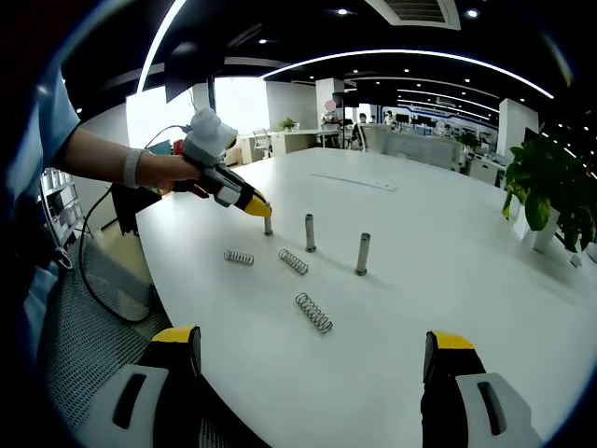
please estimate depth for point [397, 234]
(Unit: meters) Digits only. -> 0.327
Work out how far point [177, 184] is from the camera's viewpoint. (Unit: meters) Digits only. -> 0.251
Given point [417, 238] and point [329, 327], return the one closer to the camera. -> point [329, 327]
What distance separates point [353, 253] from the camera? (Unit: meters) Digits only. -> 0.294
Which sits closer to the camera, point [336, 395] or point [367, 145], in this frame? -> point [336, 395]
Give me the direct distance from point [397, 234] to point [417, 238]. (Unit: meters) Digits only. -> 0.038
